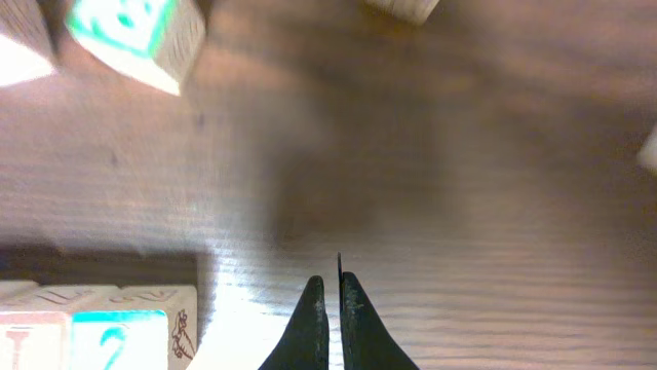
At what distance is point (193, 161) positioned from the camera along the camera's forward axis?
13.7cm

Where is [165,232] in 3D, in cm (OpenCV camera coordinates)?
(-6.5, 2.0, 13.5)

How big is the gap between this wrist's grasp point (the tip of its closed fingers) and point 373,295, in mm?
50

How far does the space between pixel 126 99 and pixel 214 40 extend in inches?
1.70

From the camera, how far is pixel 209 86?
0.455 feet

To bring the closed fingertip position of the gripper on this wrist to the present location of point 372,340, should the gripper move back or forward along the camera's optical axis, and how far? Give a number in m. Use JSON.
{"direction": "back", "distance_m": 0.035}

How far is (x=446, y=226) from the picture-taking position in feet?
0.47

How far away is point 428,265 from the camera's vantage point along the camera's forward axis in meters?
0.14

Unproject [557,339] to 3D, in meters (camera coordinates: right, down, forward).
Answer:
(0.102, 0.068, 0.144)

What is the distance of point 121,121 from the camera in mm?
135

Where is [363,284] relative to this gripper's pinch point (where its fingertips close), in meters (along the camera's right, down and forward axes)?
(0.016, 0.007, 0.045)

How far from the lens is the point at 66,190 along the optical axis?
0.13 metres

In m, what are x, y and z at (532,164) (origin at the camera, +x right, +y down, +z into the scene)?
(0.092, -0.008, 0.147)

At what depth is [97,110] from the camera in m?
0.14

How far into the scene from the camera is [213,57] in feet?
0.46

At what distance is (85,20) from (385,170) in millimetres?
119

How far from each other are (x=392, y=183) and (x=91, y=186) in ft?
0.40

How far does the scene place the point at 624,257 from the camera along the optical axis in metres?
0.15

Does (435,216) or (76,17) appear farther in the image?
(435,216)

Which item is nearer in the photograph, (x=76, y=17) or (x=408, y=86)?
(x=76, y=17)

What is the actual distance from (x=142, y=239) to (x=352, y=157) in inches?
3.63

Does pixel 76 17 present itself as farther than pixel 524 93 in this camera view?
No

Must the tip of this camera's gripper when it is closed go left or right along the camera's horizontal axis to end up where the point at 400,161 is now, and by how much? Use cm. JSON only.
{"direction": "right", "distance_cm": 3.3}

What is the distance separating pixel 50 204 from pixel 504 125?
0.632 feet
